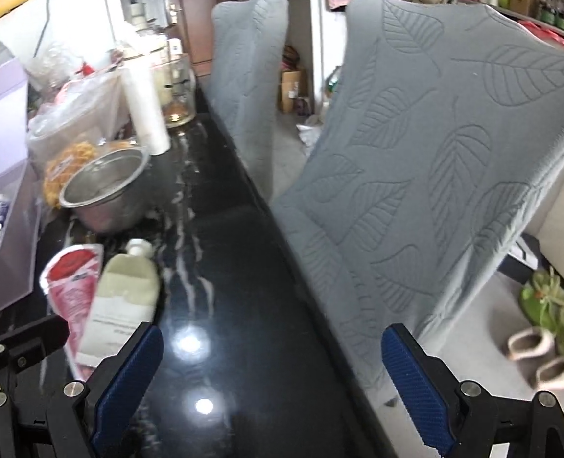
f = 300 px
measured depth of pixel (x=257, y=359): 17.2 cm
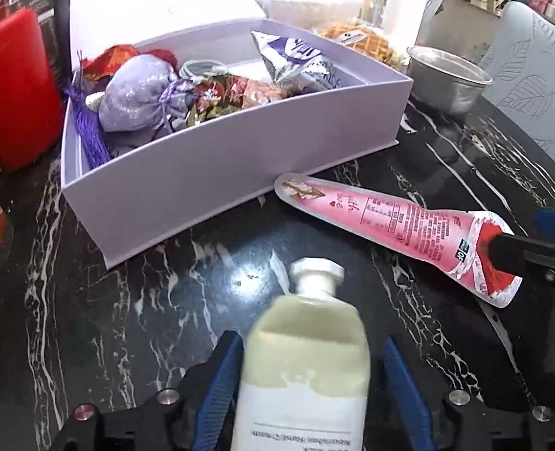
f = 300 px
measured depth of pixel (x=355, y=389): 9.4 cm
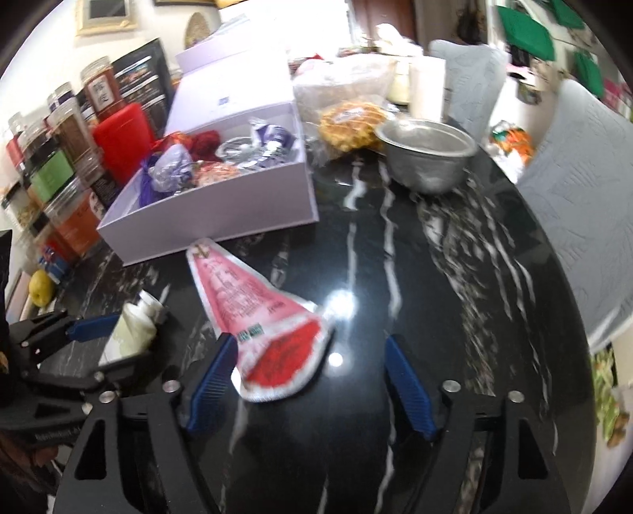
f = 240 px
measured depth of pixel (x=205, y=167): 21.8 cm
